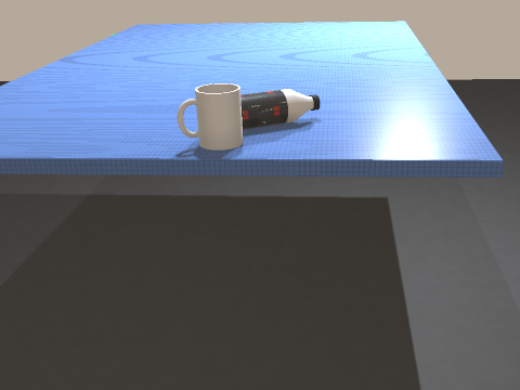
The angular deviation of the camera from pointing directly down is 67 degrees.
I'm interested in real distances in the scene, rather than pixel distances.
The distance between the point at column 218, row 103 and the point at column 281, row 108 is 6.4 in.
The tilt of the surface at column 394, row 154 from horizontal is 1 degree.
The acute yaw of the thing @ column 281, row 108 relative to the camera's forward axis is 70 degrees.
